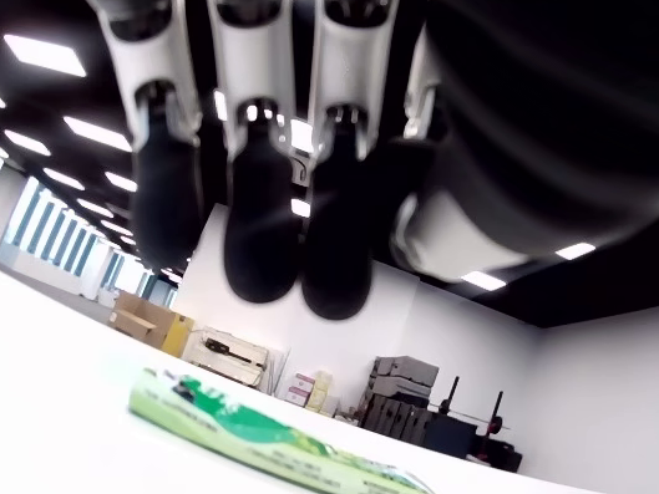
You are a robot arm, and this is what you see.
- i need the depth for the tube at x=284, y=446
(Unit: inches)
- 7.6 in
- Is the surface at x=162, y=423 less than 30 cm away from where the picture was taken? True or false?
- True
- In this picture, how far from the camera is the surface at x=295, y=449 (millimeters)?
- 192 mm
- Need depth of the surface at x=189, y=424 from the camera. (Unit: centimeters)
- 19.3 cm
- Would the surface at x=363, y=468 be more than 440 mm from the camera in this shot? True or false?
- False
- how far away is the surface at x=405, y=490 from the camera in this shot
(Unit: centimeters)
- 18.7 cm
